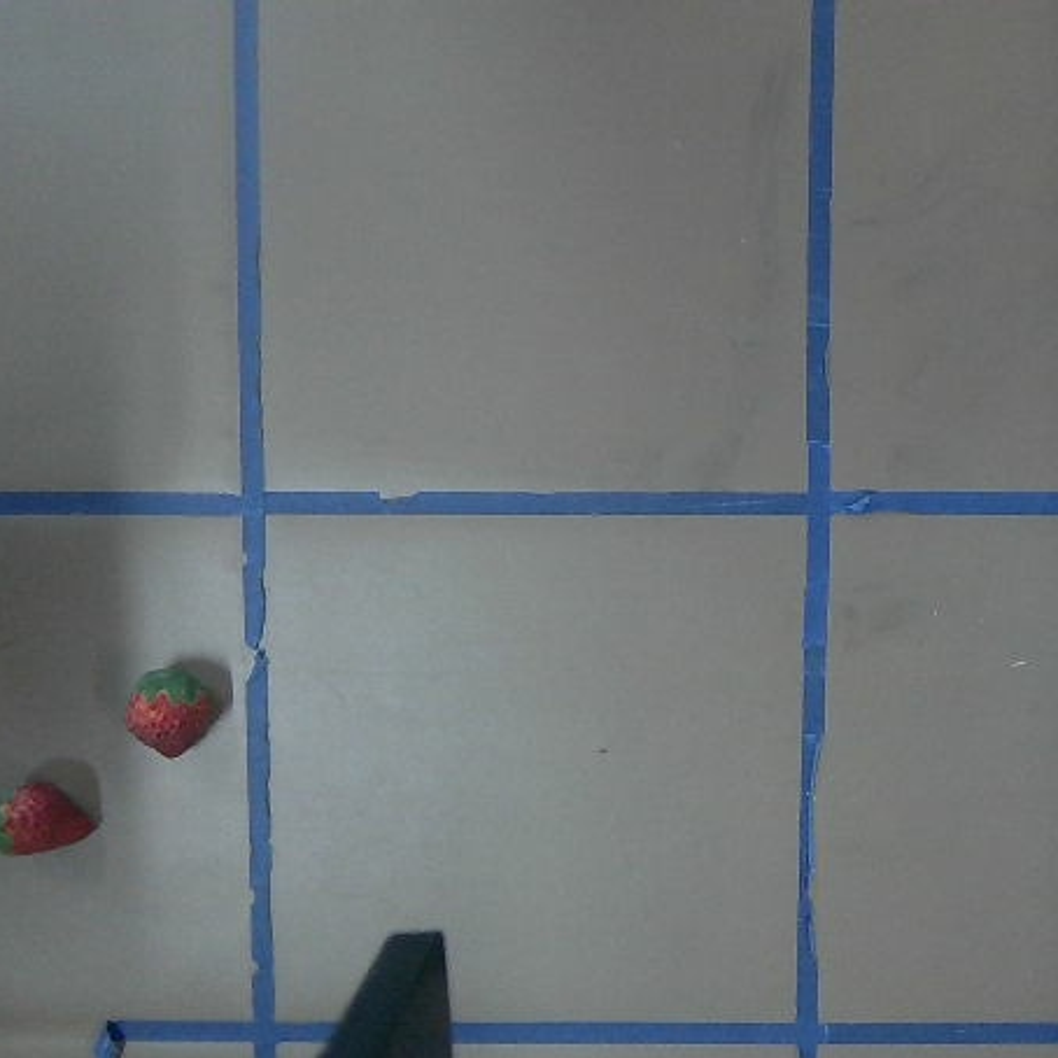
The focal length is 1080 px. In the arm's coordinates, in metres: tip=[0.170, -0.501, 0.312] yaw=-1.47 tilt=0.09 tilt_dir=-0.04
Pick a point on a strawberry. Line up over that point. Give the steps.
Strawberry: at (36, 821)
Going straight down, the gripper lands at: (716, 687)
Offset right in the image ≈ -0.284 m
Offset up in the image ≈ -0.047 m
Image right, in the arm's axes = (cos(yaw), sin(yaw)) = (cos(-1.47), sin(-1.47)) = (0.101, -0.995)
Image up, in the arm's axes = (-sin(yaw), cos(yaw)) = (0.995, 0.101)
Move = offset right · image right + offset up · image up = -0.284 · (0.101, -0.995) + (-0.047) · (0.995, 0.101) = (-0.075, 0.278) m
Goal = tip + move = (0.170, -0.501) + (-0.075, 0.278) = (0.095, -0.223) m
Length of the move = √((-0.075)² + 0.278²) = 0.288 m
Lined up already (within 0.02 m)? 0.288 ≥ 0.02, so no
